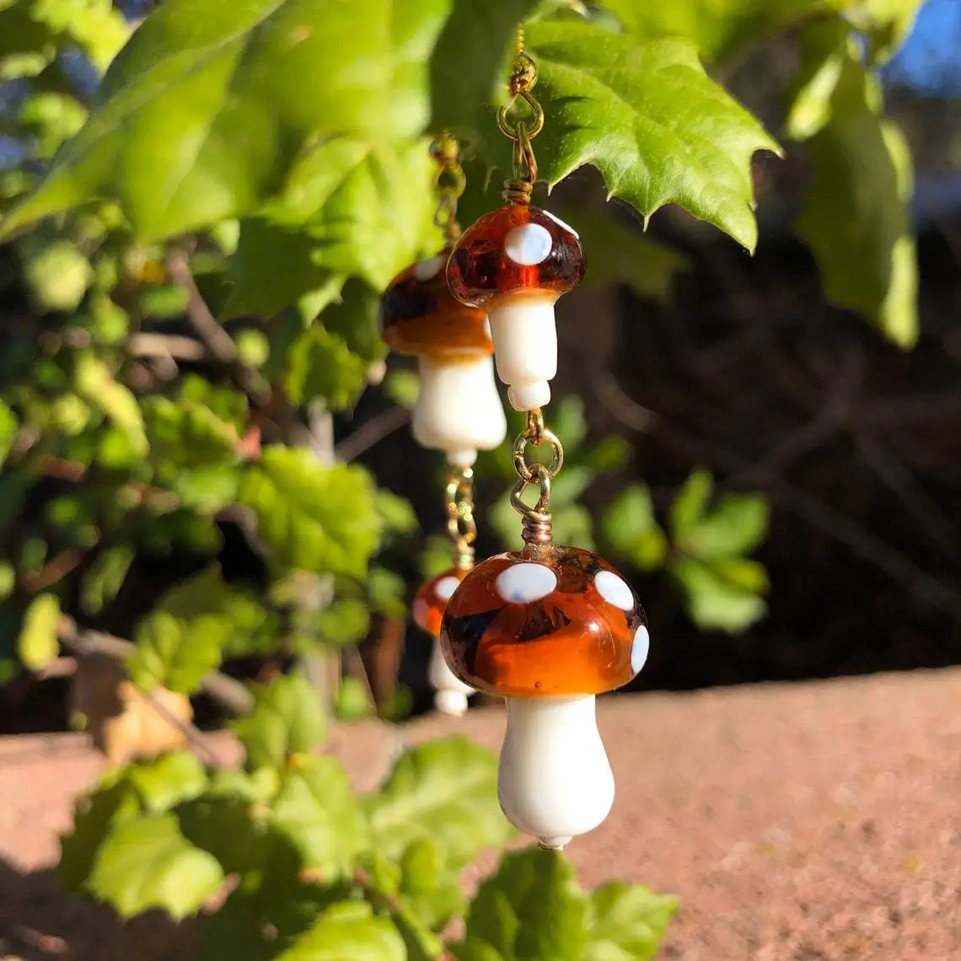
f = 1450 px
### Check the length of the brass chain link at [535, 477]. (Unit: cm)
about 1.0 cm

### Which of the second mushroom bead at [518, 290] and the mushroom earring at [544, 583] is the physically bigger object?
the mushroom earring

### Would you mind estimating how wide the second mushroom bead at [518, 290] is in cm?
about 0.9 cm

